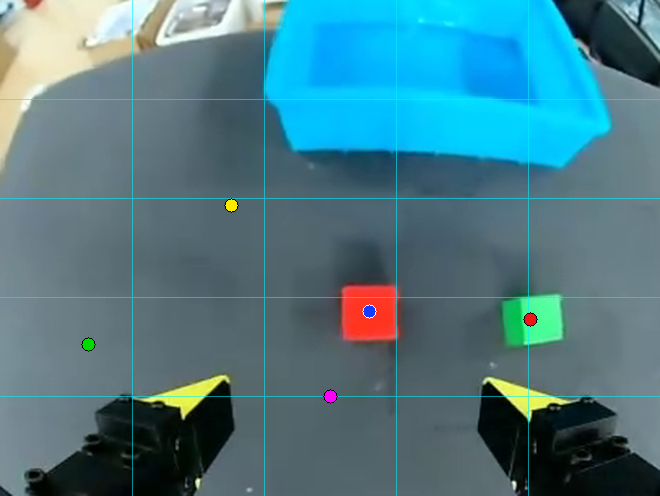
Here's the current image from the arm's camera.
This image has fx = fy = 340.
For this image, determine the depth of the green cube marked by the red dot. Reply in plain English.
17.9 centimetres or so.
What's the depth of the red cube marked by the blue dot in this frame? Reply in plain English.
It's roughly 18.8 centimetres from the lens.
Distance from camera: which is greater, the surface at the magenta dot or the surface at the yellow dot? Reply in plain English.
The surface at the yellow dot, I'd say.
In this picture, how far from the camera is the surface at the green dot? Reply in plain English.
The camera is 21.8 centimetres from the surface at the green dot.
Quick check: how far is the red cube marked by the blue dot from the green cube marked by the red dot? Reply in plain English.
Straight line: 10.0 centimetres.
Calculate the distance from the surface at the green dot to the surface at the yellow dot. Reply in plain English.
Estimated: 16.4 centimetres.
